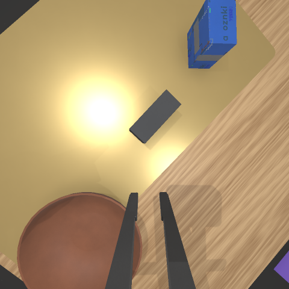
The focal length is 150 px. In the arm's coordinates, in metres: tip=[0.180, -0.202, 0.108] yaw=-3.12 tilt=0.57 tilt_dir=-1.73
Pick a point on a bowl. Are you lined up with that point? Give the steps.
Bowl: pixel (73, 242)
Spot straight below the gripper: (139, 166)
Gap right in the picture ≈ -0.121 m
Gap up in the picture ≈ -0.135 m
Picture right, in the arm's axes = (cos(yaw), sin(yaw)) = (cos(-3.12), sin(-3.12)) = (-1.000, -0.022)
Picture up, in the arm's axes = (-sin(yaw), cos(yaw)) = (0.022, -1.000)
Move = gap right × picture right + gap up × picture up = -0.121 × (-1.000, -0.022) + (-0.135) × (0.022, -1.000) = (0.118, 0.138) m
Target = tip + move = (0.180, -0.202) + (0.118, 0.138) = (0.298, -0.064) m
Distance to move = √(0.118² + 0.138²) = 0.182 m
Lined up (within 0.02 m)? 0.182 ≥ 0.02, so no
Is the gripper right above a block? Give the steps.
Block: pixel (155, 117)
Spot straight below the gripper: (139, 166)
Gap right in the picture ≈ 0.024 m
Gap up in the picture ≈ 0.087 m
Picture right, in the arm's axes = (cos(yaw), sin(yaw)) = (cos(-3.12), sin(-3.12)) = (-1.000, -0.022)
Picture up, in the arm's axes = (-sin(yaw), cos(yaw)) = (0.022, -1.000)
Move = gap right × picture right + gap up × picture up = 0.024 × (-1.000, -0.022) + 0.087 × (0.022, -1.000) = (-0.022, -0.088) m
Target = tip + move = (0.180, -0.202) + (-0.022, -0.088) = (0.158, -0.290) m
Distance to move = √((-0.022)² + (-0.088)²) = 0.091 m
Lined up (within 0.02 m)? 0.091 ≥ 0.02, so no
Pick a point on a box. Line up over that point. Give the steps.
Box: pixel (212, 33)
Spot straight below the gripper: (139, 166)
Gap right in the picture ≈ 0.103 m
Gap up in the picture ≈ 0.202 m
Picture right, in the arm's axes = (cos(yaw), sin(yaw)) = (cos(-3.12), sin(-3.12)) = (-1.000, -0.022)
Picture up, in the arm's axes = (-sin(yaw), cos(yaw)) = (0.022, -1.000)
Move = gap right × picture right + gap up × picture up = 0.103 × (-1.000, -0.022) + 0.202 × (0.022, -1.000) = (-0.099, -0.204) m
Target = tip + move = (0.180, -0.202) + (-0.099, -0.204) = (0.081, -0.406) m
Distance to move = √((-0.099)² + (-0.204)²) = 0.227 m
Lined up already (within 0.02 m)? 0.227 ≥ 0.02, so no
